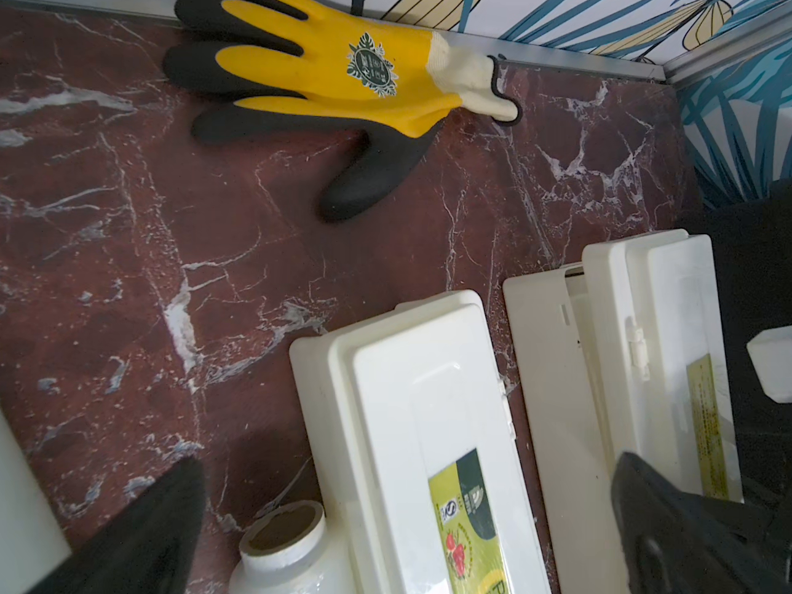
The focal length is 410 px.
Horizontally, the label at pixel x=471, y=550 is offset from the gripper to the right.
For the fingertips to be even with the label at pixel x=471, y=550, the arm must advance 4 cm.
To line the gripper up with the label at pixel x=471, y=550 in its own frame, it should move 3 cm right and 11 cm down.
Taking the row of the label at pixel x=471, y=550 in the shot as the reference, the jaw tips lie above it.
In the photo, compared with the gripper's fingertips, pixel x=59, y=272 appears higher.
